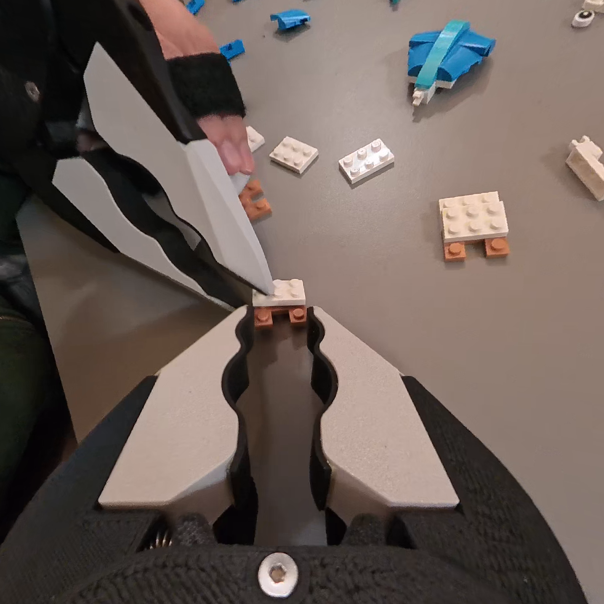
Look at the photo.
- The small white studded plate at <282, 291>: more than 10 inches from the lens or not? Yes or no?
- no
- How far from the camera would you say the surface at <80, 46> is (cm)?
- roughly 12.1 centimeters
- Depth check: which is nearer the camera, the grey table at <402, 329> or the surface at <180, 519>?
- the surface at <180, 519>
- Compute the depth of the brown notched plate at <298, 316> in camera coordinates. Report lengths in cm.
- roughly 15.1 centimeters
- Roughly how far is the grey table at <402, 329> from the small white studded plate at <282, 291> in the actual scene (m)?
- roughly 0.055 meters
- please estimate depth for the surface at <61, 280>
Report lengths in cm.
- roughly 21.0 centimeters
